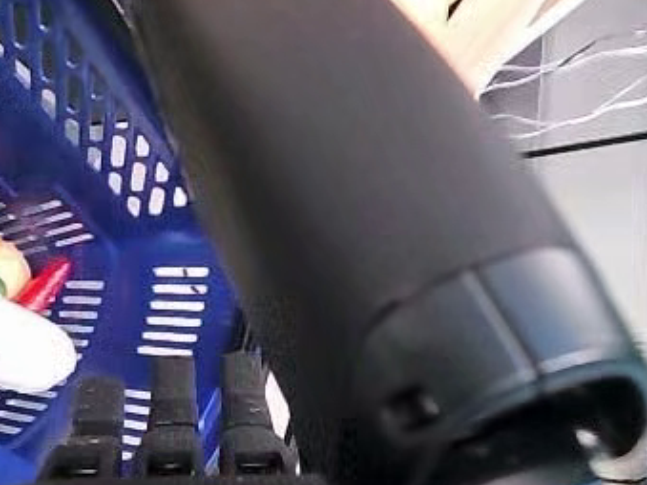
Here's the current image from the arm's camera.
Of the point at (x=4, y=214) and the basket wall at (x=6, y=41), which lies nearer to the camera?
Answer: basket wall at (x=6, y=41)
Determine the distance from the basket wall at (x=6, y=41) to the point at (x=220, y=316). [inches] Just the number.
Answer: 9.9
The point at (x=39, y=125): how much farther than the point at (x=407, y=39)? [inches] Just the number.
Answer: 14.5
